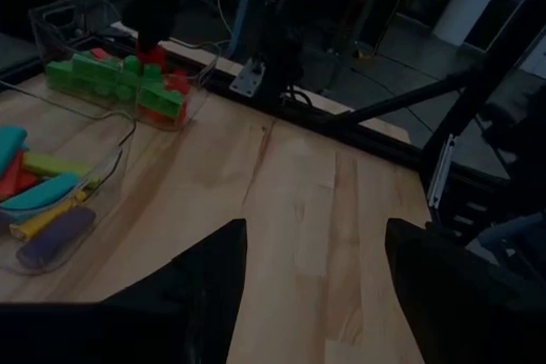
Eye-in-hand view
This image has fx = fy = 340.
### If the gripper swept sideways toward the red block located at column 0, row 188, which of its sides, right or left, would the gripper reach last, as seen from the camera?
left

### To tap the long yellow block located at column 24, row 230 on the edge nearest to the gripper, which edge should the gripper aim for, right or left as seen by the camera?
right

